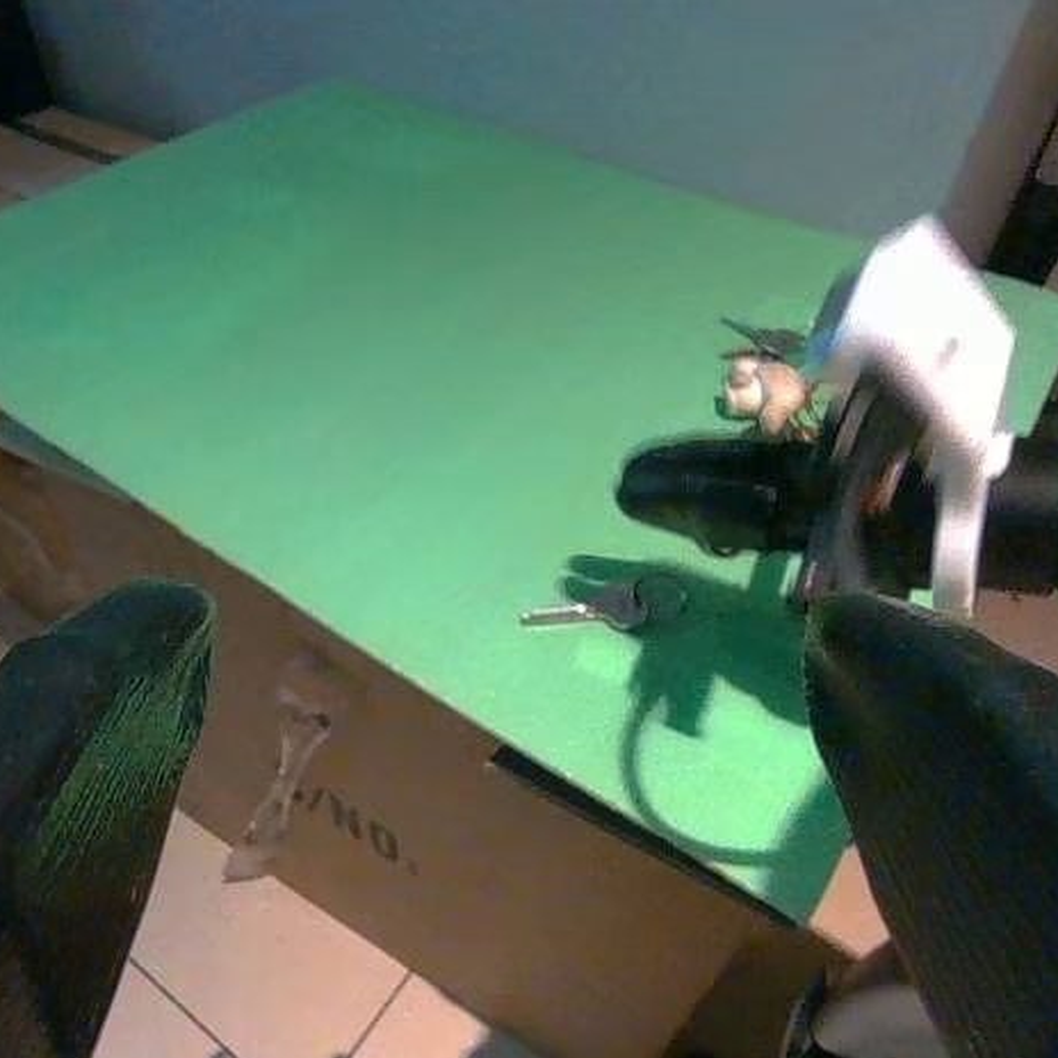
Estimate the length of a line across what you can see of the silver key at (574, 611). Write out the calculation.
True size ≈ 5.3 cm
Edge pixels: (520, 617), (647, 603)
Size in pixels = sqrt((647 - 520)^2 + (617 - 603)^2) = 128 px
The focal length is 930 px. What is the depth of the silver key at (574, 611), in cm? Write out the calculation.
Depth = focal length * true size / size in pixels = 930 * 5.3 / 128 = 38.5 cm
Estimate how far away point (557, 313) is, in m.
0.531
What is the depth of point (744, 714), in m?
0.350
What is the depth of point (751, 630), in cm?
37.7
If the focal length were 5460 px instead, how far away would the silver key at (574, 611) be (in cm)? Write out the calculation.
Depth = focal length * true size / size in pixels = 5460 * 5.3 / 128 = 226.1 cm
